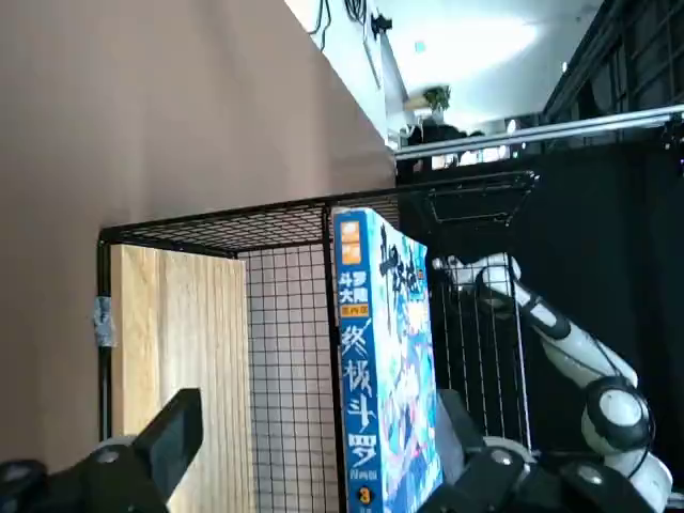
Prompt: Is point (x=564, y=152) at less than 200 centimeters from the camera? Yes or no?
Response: Yes.

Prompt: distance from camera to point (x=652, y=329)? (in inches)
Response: Relative to the camera, point (x=652, y=329) sits at a depth of 50.4 inches.

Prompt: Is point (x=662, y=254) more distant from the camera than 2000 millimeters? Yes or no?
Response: No.

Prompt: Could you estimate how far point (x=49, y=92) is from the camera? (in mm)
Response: The distance from the camera to point (x=49, y=92) is 229 millimeters.

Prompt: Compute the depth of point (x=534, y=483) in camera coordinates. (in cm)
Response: The camera is separated from point (x=534, y=483) by 9.3 centimeters.

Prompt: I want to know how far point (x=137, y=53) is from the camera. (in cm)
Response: The range from the camera to point (x=137, y=53) is 29.5 centimeters.

